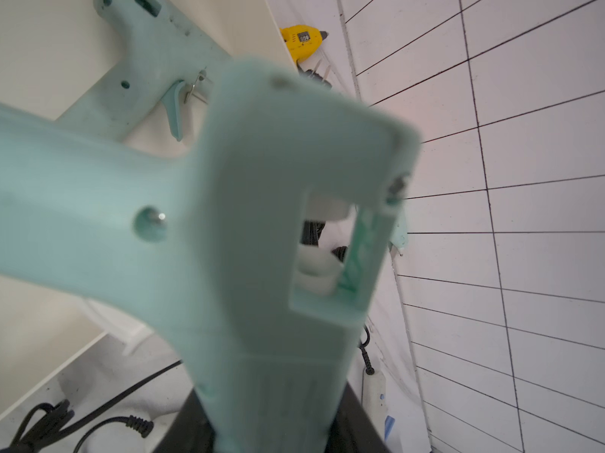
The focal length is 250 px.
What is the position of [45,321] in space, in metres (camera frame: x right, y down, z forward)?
(-0.187, 0.065, 0.163)

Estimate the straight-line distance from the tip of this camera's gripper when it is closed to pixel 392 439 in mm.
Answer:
477

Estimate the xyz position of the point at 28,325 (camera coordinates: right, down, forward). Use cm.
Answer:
(-19.4, 6.5, 15.7)

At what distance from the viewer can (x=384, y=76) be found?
1.391ft

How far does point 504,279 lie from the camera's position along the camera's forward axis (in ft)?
1.304

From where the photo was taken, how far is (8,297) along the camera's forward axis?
151 mm

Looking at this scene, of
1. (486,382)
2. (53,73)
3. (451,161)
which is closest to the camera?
(53,73)

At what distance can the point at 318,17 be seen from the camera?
37.6 cm

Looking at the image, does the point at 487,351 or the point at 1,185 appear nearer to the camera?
the point at 1,185

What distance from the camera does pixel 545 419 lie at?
16.16 inches

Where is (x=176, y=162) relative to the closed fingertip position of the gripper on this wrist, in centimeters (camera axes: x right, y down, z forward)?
(-1.0, -6.1, -5.4)

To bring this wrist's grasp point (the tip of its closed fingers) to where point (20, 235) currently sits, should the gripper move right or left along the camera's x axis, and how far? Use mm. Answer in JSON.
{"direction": "left", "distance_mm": 33}

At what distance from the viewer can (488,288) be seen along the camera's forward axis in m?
0.416

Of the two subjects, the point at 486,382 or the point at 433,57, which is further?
the point at 486,382

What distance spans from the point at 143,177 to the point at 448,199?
0.452m

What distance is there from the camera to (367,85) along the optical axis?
444mm

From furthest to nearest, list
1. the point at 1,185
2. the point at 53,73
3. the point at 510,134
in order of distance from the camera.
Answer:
the point at 510,134, the point at 53,73, the point at 1,185

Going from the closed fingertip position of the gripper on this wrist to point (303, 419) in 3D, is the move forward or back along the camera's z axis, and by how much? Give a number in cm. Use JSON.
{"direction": "back", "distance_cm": 3.8}

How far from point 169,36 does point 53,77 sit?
0.093 meters

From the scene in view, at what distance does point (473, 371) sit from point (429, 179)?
312mm

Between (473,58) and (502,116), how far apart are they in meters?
0.078

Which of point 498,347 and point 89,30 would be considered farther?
point 498,347

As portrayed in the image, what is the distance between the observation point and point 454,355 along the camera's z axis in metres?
0.480

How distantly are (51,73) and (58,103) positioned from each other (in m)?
0.021

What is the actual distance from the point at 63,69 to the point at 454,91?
440 mm

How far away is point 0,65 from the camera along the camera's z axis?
0.152 m

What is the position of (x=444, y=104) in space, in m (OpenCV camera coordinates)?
(0.197, -0.161, 0.385)
